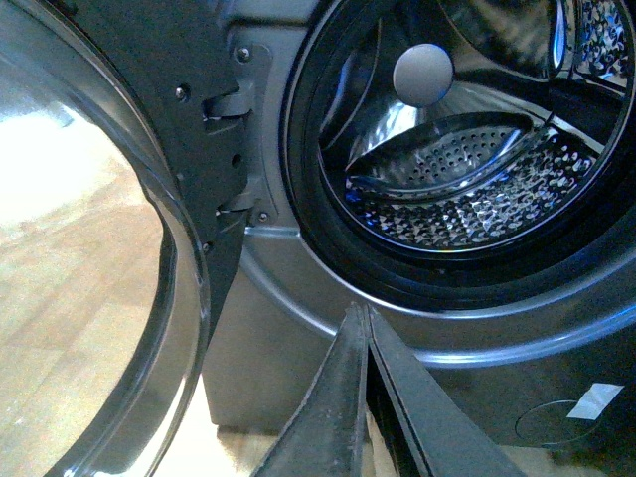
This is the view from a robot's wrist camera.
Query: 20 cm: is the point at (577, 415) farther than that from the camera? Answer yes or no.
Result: Yes.
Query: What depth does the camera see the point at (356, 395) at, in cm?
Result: 6.9 cm.
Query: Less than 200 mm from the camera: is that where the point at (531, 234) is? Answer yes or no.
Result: No.
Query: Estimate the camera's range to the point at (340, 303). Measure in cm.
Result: 43.5 cm.
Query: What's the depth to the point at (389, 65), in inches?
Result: 27.4 in.
